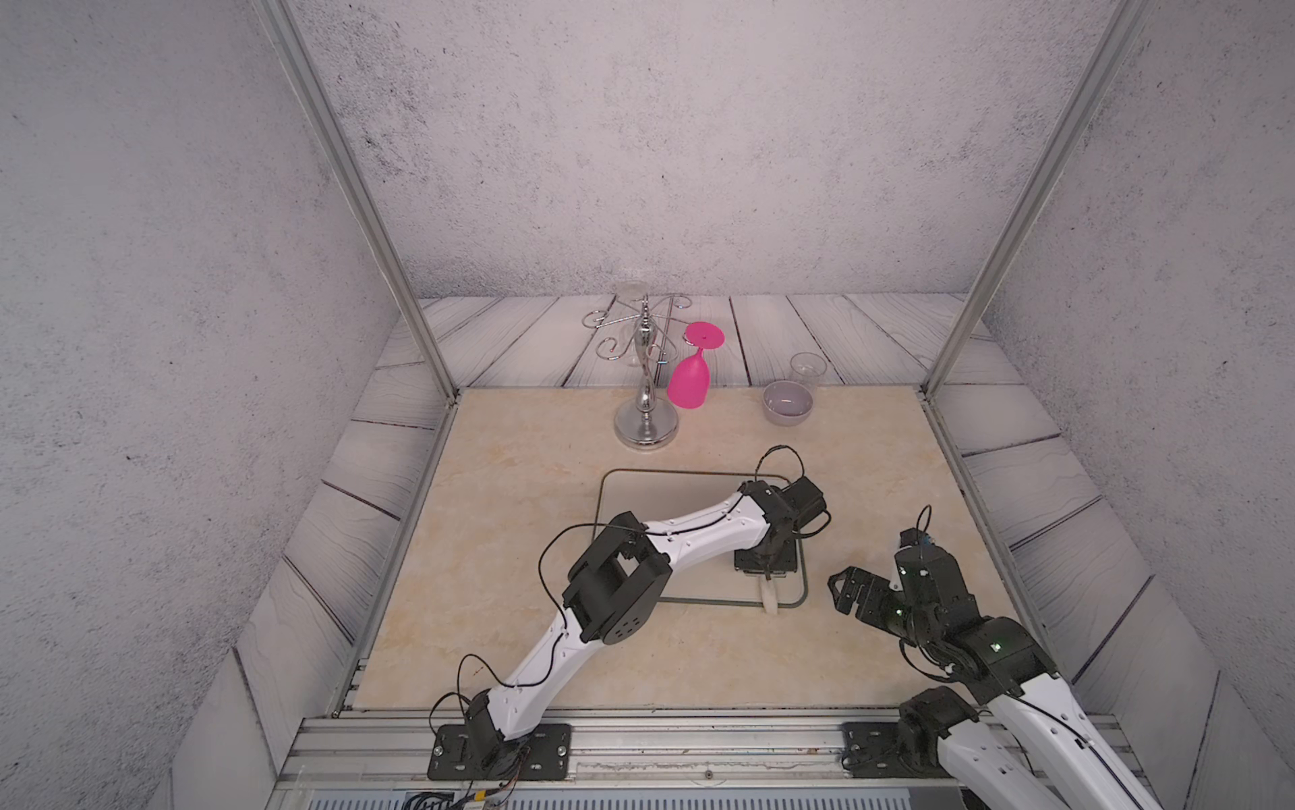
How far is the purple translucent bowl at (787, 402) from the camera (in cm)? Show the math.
Actual size ≈ 11.4 cm
Edge pixels: (761, 402), (813, 402)
Size in pixels = 813 − 761 = 52 px
Focal length ≈ 510 px
Depth = focal length × actual size ÷ size in pixels = 510 × 11.4 ÷ 52 = 111.8 cm
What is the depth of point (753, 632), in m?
0.866
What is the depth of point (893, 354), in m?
1.206
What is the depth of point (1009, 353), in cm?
100.4
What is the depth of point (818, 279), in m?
1.053
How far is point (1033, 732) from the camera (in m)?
0.483
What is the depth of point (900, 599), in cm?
66.7
